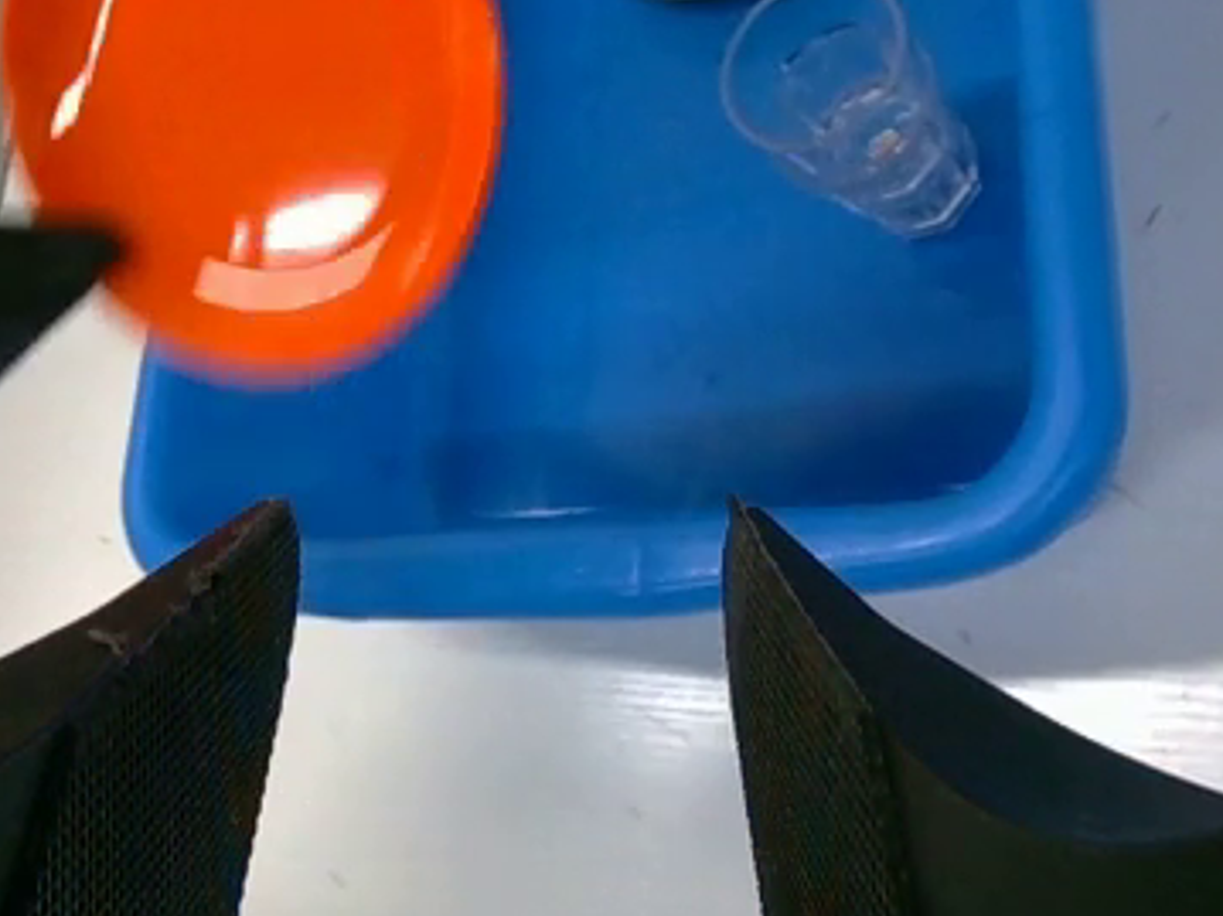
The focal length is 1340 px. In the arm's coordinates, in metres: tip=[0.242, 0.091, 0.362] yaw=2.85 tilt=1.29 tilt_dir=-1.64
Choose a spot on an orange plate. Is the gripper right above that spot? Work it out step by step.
Orange plate: pixel (250, 11)
Going straight down, the gripper lands at: (1214, 734)
Error right in the picture ~ -0.149 m
Error up in the picture ~ 0.169 m
Picture right, in the arm's axes = (cos(yaw), sin(yaw)) = (cos(2.85), sin(2.85)) = (-0.958, 0.287)
Picture up, in the arm's axes = (-sin(yaw), cos(yaw)) = (-0.287, -0.958)
Move = error right * picture right + error up * picture up = -0.149 * (-0.958, 0.287) + 0.169 * (-0.287, -0.958) = (0.094, -0.205) m
Goal = tip + move = (0.242, 0.091) + (0.094, -0.205) = (0.336, -0.114) m
Length of the move = sqrt(0.094**2 + (-0.205)**2) = 0.226 m
Lined up (within 0.02 m)? 0.226 >= 0.02, so no
